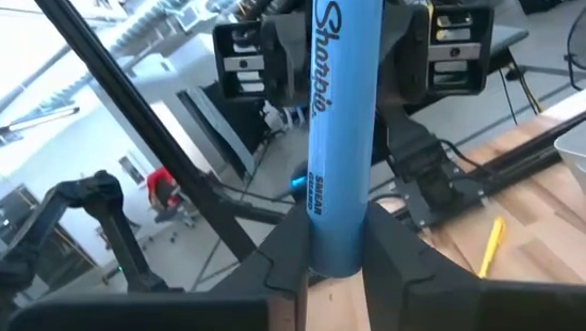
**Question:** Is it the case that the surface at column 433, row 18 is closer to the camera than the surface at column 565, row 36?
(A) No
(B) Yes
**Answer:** B

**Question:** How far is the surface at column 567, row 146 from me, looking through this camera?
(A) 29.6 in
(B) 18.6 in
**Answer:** B

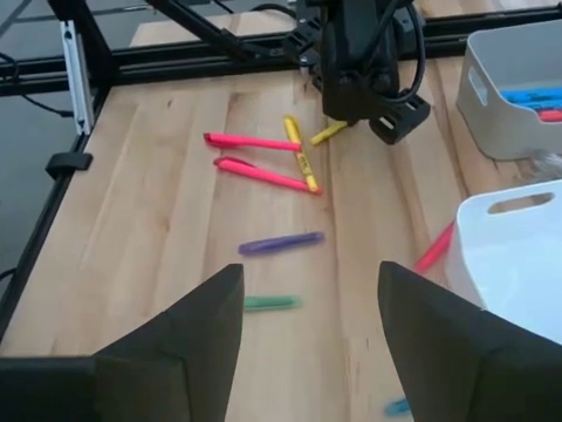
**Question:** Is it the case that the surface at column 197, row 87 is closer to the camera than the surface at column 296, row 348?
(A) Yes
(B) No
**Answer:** B

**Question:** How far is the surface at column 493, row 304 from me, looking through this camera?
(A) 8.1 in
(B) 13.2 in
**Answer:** B

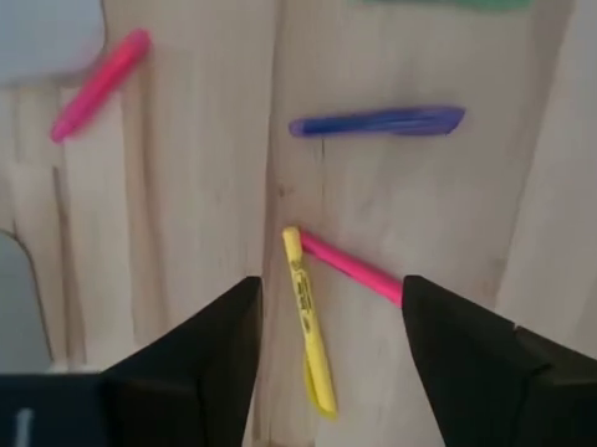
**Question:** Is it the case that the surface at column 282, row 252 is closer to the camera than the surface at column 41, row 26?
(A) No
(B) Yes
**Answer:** A

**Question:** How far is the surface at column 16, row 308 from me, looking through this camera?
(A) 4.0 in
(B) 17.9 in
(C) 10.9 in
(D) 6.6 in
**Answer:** C

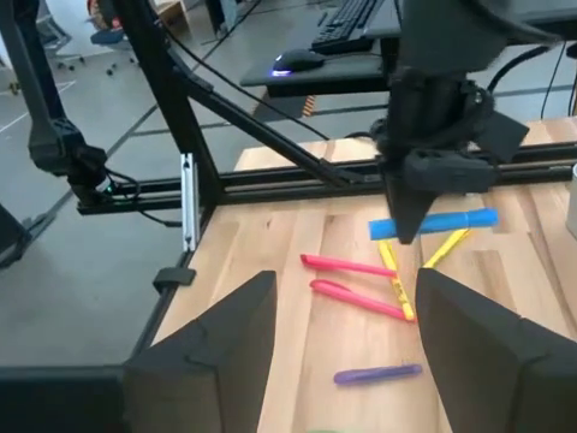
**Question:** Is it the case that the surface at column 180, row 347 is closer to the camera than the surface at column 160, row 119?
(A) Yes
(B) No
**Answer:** A

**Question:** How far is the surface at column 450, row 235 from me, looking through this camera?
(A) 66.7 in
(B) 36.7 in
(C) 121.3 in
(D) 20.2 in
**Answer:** D

